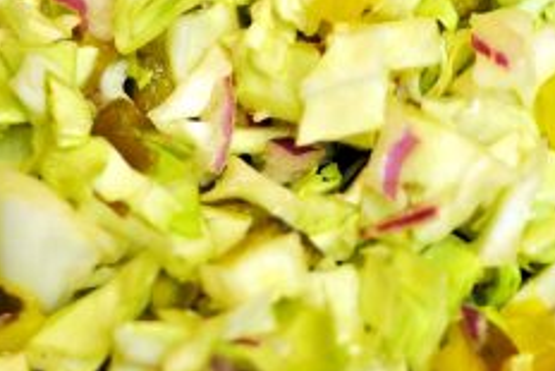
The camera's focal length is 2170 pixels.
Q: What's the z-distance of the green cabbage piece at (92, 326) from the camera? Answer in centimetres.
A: It's 34.4 centimetres away.
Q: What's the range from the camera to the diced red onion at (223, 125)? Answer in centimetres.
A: I'd say 36.4 centimetres.
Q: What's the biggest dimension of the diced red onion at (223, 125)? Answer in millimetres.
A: Around 16 millimetres, longest side.
